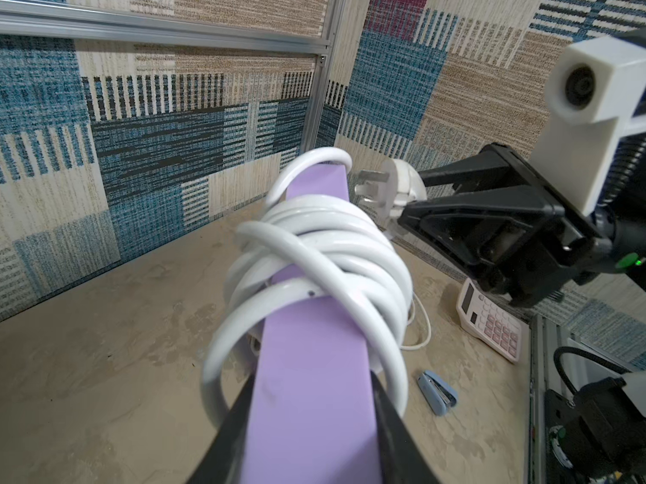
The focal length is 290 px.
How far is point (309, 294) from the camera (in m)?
0.085
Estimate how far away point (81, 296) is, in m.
0.470
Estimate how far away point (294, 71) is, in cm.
71.6
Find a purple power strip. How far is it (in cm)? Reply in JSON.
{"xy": [313, 426], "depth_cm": 6.8}
